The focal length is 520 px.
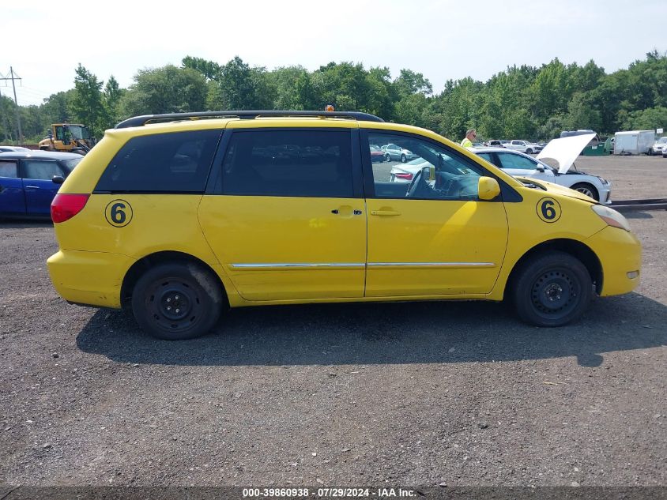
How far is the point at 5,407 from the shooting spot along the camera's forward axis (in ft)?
11.8

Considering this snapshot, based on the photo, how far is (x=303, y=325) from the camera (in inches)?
197

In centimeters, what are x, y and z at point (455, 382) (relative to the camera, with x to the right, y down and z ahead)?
(91, 99, 386)

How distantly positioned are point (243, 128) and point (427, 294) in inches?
88.0

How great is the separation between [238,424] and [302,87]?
211 feet

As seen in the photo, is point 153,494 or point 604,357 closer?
point 153,494

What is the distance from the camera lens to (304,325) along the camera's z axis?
16.5 ft

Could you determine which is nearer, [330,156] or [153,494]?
[153,494]

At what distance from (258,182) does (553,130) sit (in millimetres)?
81887

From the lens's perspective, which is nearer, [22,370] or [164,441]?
[164,441]

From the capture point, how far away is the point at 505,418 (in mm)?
3382

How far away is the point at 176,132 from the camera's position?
465 centimetres

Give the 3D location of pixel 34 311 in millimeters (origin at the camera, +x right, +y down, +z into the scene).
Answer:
(-3192, 657, 5544)

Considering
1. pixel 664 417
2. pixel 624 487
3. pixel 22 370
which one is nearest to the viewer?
pixel 624 487

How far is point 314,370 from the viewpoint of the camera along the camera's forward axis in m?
4.10

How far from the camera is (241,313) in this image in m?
5.35

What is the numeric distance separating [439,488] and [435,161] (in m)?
2.97

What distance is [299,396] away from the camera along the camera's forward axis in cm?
372

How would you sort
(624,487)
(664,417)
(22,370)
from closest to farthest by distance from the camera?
(624,487), (664,417), (22,370)

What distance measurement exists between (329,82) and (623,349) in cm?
6480

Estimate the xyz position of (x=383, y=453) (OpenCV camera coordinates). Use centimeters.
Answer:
(29, 119, 305)

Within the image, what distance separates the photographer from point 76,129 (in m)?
43.4

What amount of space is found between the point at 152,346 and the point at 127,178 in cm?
149
